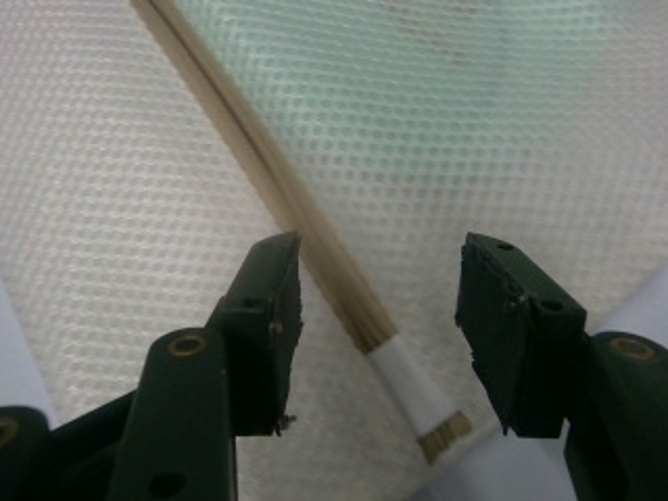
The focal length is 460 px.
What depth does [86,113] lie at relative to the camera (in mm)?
163

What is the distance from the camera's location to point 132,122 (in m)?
0.16

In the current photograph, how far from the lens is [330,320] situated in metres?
0.14

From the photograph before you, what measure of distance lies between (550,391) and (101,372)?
11.9cm

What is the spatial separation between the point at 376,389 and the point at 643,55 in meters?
0.16

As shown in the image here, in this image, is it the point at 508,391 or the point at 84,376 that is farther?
the point at 84,376

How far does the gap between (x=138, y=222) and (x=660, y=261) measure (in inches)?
6.70

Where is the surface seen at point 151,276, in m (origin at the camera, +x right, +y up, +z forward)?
(-0.058, -0.008, 0.145)

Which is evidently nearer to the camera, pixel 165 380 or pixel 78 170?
pixel 165 380

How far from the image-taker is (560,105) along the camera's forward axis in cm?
16.4

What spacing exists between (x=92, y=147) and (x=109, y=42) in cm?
4.6

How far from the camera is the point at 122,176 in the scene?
0.15 meters

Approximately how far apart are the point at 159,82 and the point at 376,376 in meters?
0.13

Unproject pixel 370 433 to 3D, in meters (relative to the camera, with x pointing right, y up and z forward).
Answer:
(0.011, -0.054, 0.135)

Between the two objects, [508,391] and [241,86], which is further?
[241,86]

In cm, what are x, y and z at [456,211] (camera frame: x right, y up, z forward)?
(4.0, 1.3, 15.0)

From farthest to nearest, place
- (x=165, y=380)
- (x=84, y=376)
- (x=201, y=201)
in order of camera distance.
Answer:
1. (x=201, y=201)
2. (x=84, y=376)
3. (x=165, y=380)

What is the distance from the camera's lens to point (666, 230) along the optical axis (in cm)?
14.7

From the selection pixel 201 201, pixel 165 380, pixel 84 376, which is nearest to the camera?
pixel 165 380

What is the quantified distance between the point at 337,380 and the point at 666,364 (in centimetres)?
9.0

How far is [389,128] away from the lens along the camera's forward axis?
0.514ft

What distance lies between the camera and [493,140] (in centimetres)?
15.7

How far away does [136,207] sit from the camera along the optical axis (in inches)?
5.95
